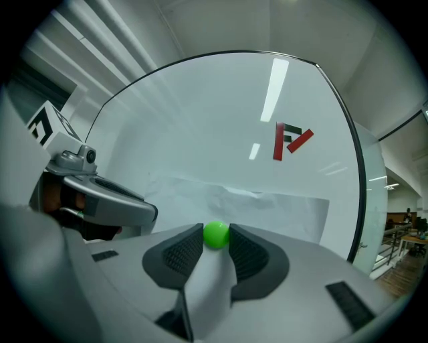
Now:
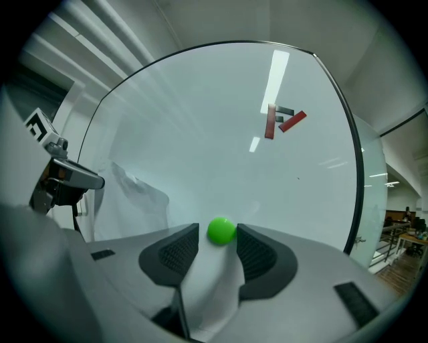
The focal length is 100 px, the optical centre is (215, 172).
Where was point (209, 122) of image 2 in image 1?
[211, 131]
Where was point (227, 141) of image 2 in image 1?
[228, 149]
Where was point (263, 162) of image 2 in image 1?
[264, 170]
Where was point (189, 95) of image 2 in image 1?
[191, 104]
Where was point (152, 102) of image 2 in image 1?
[155, 110]
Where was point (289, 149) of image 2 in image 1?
[288, 157]
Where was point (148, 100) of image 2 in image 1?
[150, 108]
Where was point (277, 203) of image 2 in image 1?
[278, 210]
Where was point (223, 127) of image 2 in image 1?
[225, 136]
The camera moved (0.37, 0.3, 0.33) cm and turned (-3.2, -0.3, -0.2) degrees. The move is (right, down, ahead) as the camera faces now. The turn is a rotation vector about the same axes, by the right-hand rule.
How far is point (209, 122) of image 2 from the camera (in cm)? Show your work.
Match in image 1: (211, 131)
Lens distortion: small
Corrected for the turn = (211, 131) rotated by (3.2, 0.3, 0.2) degrees = (212, 124)
Parallax in x = 212 - 209 = 3 px, too small to triangulate
Estimated depth ≈ 12.9 cm
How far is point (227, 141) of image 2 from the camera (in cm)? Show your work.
Match in image 1: (228, 149)
Lens distortion: small
Corrected for the turn = (228, 149) rotated by (3.2, 0.3, 0.2) degrees = (229, 143)
Parallax in x = 229 - 227 = 2 px, too small to triangulate
Estimated depth ≈ 12.0 cm
